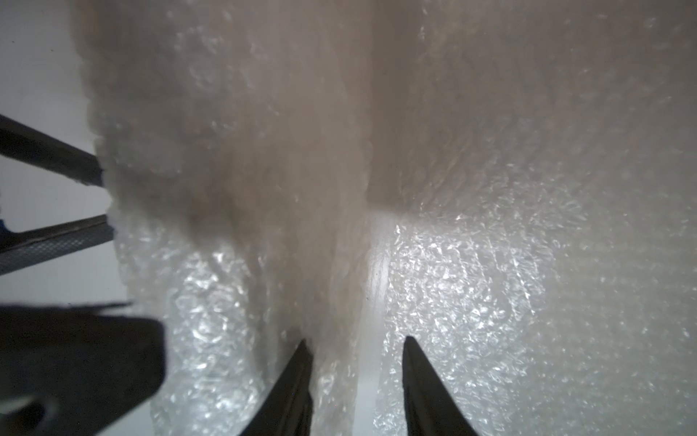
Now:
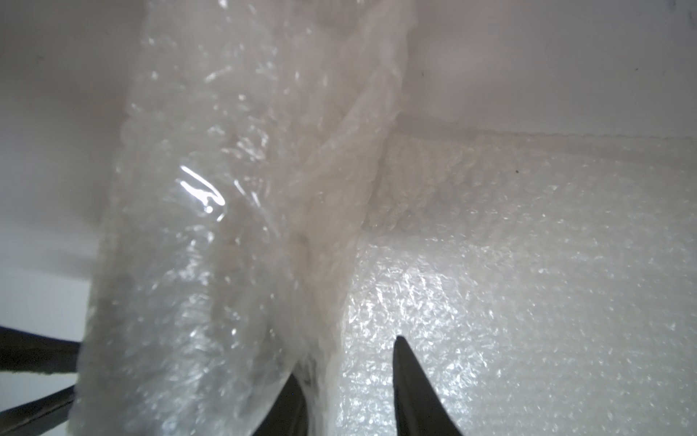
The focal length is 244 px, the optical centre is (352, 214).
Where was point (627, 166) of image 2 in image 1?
out of view
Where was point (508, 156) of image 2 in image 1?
out of view
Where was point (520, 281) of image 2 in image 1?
[618, 130]
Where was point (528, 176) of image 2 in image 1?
out of view
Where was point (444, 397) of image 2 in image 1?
[505, 275]
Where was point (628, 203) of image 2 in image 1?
out of view
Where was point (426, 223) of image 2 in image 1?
[495, 58]
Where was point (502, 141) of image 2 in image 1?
out of view
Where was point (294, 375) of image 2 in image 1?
on the gripper
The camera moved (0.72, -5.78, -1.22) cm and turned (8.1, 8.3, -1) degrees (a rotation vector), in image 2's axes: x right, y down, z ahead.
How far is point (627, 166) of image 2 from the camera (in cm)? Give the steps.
Match in image 1: out of view, so can't triangulate
Depth by eye ≈ 15.0 cm
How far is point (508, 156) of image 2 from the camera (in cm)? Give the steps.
Match in image 1: out of view, so can't triangulate
Depth by eye ≈ 14.7 cm
